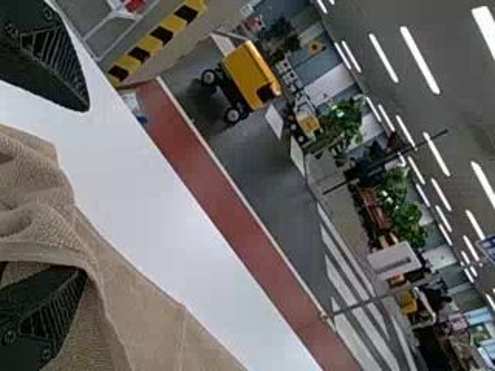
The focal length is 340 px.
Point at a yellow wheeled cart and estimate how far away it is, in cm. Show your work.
Position in the image: (242, 74)
Endpoints: (224, 57), (258, 109)
Span in pixels = sqrt((258 - 224)**2 + (109 - 57)**2) = 62 px
Physical span ~ 72.1 cm
Depth = focal length * physical span / span in pixels = 340 * 72.1 / 62 = 395.4 cm
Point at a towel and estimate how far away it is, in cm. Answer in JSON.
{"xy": [135, 333], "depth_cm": 33.2}
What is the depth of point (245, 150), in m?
4.208
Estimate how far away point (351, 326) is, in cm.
413.5
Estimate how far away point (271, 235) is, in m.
3.384
